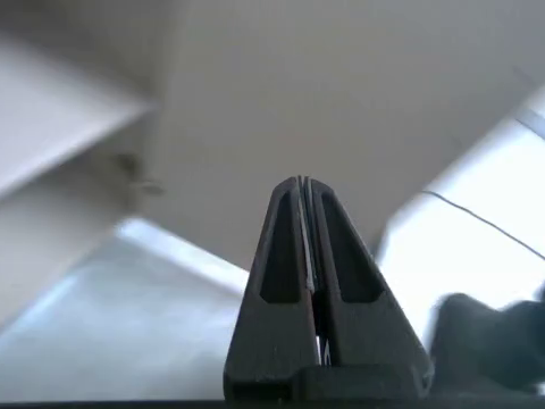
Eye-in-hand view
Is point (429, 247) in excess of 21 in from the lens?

yep

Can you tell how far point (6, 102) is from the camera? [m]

Maybe 0.435 m.

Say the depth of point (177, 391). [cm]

It's 69.1 cm away.

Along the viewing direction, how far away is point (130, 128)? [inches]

It's roughly 23.1 in from the lens.

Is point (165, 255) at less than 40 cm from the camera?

nope

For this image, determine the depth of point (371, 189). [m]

Estimated at 0.507 m.

